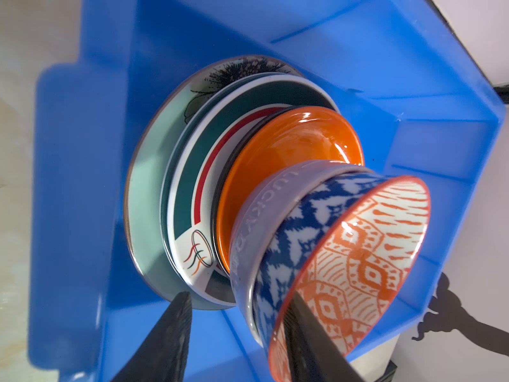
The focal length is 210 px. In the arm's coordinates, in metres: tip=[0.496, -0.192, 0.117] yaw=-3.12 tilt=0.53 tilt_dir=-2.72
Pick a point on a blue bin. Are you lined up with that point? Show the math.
Blue bin: pixel (378, 51)
Where the gripper would land: (189, 244)
Error right in the picture ≈ 0.130 m
Error up in the picture ≈ 0.118 m
Picture right, in the arm's axes = (cos(yaw), sin(yaw)) = (cos(-3.12), sin(-3.12)) = (-1.000, -0.022)
Picture up, in the arm's axes = (-sin(yaw), cos(yaw)) = (0.022, -1.000)
Move = error right × picture right + error up × picture up = 0.130 × (-1.000, -0.022) + 0.118 × (0.022, -1.000) = (-0.127, -0.121) m
New position = tip + move = (0.496, -0.192) + (-0.127, -0.121) = (0.369, -0.313) m
Distance to move = √((-0.127)² + (-0.121)²) = 0.175 m
Lined up (within 0.02 m)? 0.175 ≥ 0.02, so no
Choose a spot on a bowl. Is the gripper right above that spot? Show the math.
Bowl: pixel (346, 243)
Where the gripper would land: (189, 244)
Error right in the picture ≈ 0.112 m
Error up in the picture ≈ -0.010 m
Picture right, in the arm's axes = (cos(yaw), sin(yaw)) = (cos(-3.12), sin(-3.12)) = (-1.000, -0.022)
Picture up, in the arm's axes = (-sin(yaw), cos(yaw)) = (0.022, -1.000)
Move = error right × picture right + error up × picture up = 0.112 × (-1.000, -0.022) + (-0.010) × (0.022, -1.000) = (-0.112, 0.008) m
New position = tip + move = (0.496, -0.192) + (-0.112, 0.008) = (0.384, -0.184) m
Distance to move = √((-0.112)² + 0.008²) = 0.112 m
Lined up (within 0.02 m)? 0.112 ≥ 0.02, so no
